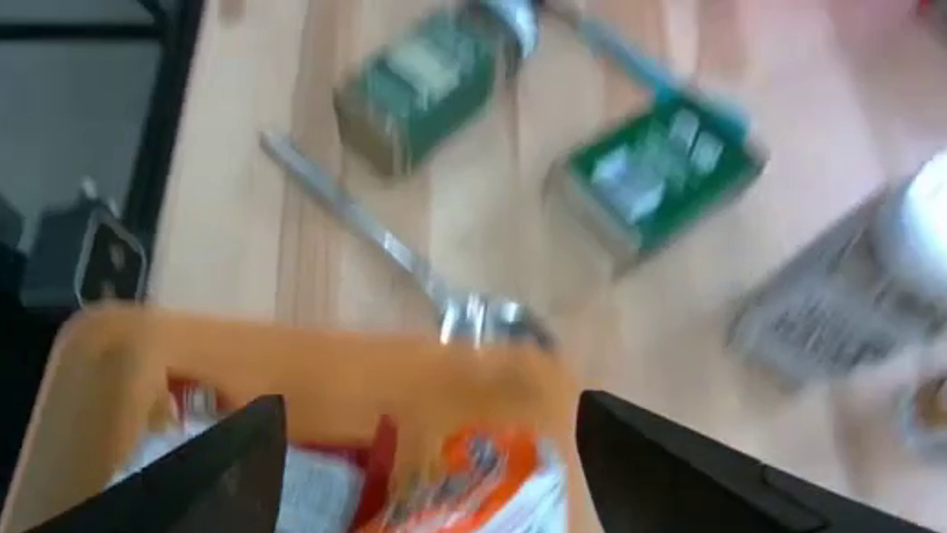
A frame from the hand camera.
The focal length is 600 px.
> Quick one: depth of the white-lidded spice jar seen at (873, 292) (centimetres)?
Roughly 19.2 centimeters.
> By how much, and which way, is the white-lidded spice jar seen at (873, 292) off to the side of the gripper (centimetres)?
About 14.7 centimeters to the right, I think.
